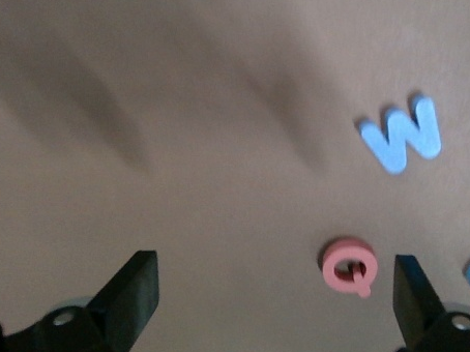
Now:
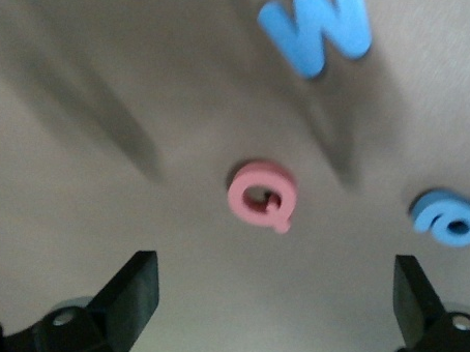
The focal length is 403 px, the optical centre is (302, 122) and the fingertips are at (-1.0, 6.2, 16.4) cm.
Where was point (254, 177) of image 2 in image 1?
[345, 252]
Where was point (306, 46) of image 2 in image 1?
[395, 152]
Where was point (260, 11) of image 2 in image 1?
[361, 128]
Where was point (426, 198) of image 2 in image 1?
out of view
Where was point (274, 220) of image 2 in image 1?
[358, 287]
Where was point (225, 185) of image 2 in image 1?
[317, 259]
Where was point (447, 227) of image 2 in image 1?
out of view
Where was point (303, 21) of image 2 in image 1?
[393, 135]
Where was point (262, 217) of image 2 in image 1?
[348, 285]
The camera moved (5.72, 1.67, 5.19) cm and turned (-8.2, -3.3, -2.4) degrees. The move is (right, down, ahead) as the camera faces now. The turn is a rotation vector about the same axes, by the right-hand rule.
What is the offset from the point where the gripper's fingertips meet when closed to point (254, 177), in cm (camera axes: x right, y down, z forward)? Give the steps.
Same point in image 1: (345, 252)
Lens distortion: small
Corrected for the turn = (345, 252) rotated by (8.2, 3.3, 2.4) degrees = (363, 194)
Shift in x = 363 - 254 = 109 px
Pixels from centre = 363 - 302 = 61 px
Depth = (focal length * move right - pixels from centre * move ahead) / shift = (403 * 5.72 - 61 * 5.19) / 109 = (2305.16 - 316.59) / 109 = 1988.57 / 109 = 18.2 cm
Right of the camera = (x - centre x) * depth / focal length = (254 - 302) * 18.2 / 403 = -2.2 cm
Down from the camera = (y - centre y) * depth / focal length = (177 - 122) * 18.2 / 403 = 2.5 cm
From the fingertips = (right, down, depth) - fingertips = (-2.2, 2.5, 18.2) - (-1.0, 6.2, 16.4) = (-1.2, -3.7, 1.8) cm
Would the fingertips close on that exact spot? no
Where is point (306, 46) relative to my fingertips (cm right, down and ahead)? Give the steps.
Same point in image 1: (395, 152)
Lens distortion: small
Corrected for the turn = (395, 152) rotated by (8.2, 3.3, 2.4) degrees = (420, 99)
Shift in x = 420 - 306 = 114 px
Pixels from centre = 420 - 302 = 118 px
Depth = (focal length * move right - pixels from centre * move ahead) / shift = (403 * 5.72 - 118 * 5.19) / 114 = (2305.16 - 612.42) / 114 = 1692.74 / 114 = 14.8 cm
Right of the camera = (x - centre x) * depth / focal length = (306 - 302) * 14.8 / 403 = 0.1 cm
Down from the camera = (y - centre y) * depth / focal length = (46 - 122) * 14.8 / 403 = -2.8 cm
From the fingertips = (right, down, depth) - fingertips = (0.1, -2.8, 14.8) - (-1.0, 6.2, 16.4) = (1.1, -9.0, -1.6) cm
Would the fingertips close on that exact spot? no
